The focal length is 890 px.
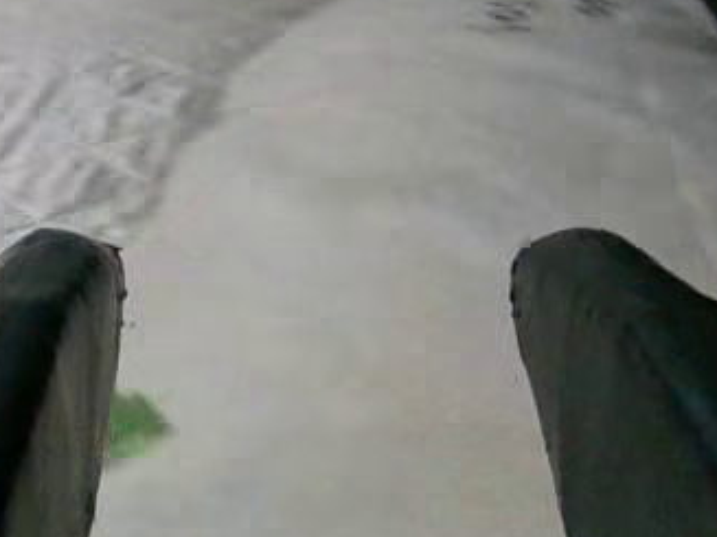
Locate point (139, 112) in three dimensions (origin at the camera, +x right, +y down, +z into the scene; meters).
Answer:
(-0.199, -0.141, 0.794)

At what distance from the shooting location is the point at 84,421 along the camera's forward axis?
3.26 inches

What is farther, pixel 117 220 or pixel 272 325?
pixel 117 220

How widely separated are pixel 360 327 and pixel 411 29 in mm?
229

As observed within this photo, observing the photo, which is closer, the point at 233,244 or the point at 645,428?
the point at 645,428

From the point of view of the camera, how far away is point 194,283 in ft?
0.967

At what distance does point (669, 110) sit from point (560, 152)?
0.186ft

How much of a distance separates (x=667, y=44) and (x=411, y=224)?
193mm

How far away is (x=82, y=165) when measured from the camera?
2.297 ft

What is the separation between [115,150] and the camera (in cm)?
72.7

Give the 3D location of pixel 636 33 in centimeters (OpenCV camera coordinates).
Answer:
(12.6, -10.7, 42.0)

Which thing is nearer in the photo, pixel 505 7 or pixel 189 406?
pixel 189 406

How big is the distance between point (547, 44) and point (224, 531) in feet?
0.854

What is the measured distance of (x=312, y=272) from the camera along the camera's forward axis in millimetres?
282

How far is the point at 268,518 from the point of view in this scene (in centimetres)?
22.3

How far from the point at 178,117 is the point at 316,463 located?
0.611 m

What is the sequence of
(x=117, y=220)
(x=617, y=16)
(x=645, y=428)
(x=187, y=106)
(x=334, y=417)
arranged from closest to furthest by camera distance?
1. (x=645, y=428)
2. (x=334, y=417)
3. (x=617, y=16)
4. (x=117, y=220)
5. (x=187, y=106)

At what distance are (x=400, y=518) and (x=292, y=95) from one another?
0.216 meters

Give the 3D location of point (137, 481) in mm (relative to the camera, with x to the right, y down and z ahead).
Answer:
(-59, 57, 239)

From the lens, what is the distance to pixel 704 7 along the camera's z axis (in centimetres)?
53.3

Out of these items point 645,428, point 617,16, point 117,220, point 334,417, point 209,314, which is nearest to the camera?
point 645,428

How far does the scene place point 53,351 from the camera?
70 mm

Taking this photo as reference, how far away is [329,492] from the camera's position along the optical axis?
223mm
